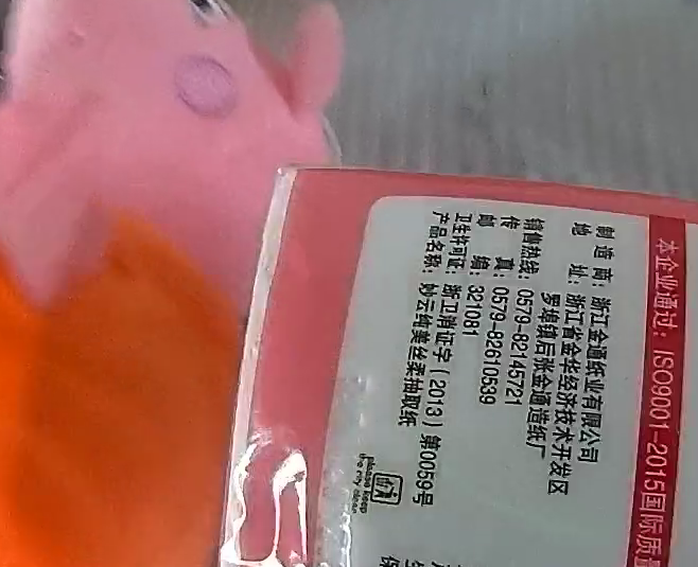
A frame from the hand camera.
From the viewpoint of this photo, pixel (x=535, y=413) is 7 cm away.
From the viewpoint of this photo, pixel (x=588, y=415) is 7 cm away.
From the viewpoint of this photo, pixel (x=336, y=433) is 7 cm away.
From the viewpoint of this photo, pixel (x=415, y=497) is 7 cm away.
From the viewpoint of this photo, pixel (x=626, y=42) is 23 cm away.
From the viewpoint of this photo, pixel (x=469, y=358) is 7 cm away.
